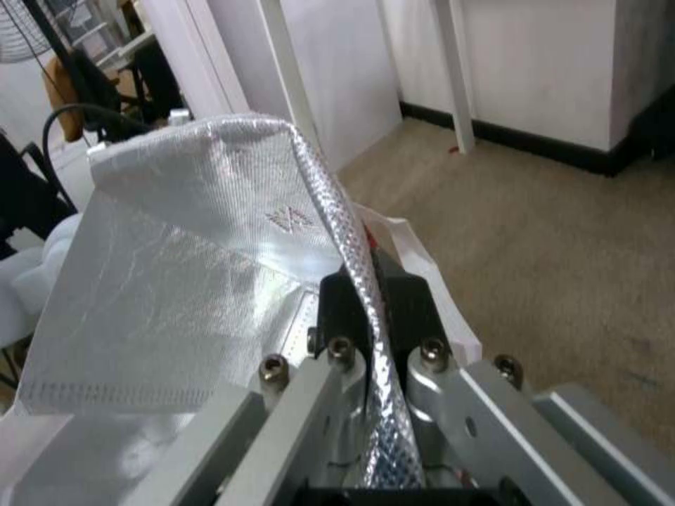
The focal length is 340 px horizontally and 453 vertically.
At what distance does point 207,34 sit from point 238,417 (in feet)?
4.139

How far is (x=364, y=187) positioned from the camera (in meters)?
1.316

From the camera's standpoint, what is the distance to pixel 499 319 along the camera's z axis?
2.351 feet

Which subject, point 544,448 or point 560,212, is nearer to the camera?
point 544,448

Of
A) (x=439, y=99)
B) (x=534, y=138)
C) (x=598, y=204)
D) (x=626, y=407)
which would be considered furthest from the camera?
(x=439, y=99)

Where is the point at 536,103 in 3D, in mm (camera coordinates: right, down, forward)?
(553, -316, 946)

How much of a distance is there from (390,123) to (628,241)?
1008 mm

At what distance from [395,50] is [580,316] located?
3.627 feet

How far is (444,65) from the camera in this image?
1060 mm

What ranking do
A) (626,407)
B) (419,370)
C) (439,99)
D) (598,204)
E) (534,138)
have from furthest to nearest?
(439,99) → (534,138) → (598,204) → (626,407) → (419,370)

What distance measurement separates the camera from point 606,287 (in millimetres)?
667

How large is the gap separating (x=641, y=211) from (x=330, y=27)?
3.526ft

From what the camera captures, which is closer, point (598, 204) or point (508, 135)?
point (598, 204)

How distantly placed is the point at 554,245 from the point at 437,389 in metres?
0.837

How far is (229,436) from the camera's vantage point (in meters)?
0.072

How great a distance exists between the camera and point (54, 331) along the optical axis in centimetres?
17.8

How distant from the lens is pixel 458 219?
97.8 cm

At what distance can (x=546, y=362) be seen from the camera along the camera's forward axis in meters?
0.619

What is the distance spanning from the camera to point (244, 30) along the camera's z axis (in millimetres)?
1206

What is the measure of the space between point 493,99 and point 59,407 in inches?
46.56

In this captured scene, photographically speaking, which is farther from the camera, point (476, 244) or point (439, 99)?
point (439, 99)

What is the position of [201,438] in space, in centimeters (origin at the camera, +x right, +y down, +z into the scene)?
(-2.8, 2.9, 7.0)

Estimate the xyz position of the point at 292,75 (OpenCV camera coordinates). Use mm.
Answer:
(-122, -347, 881)
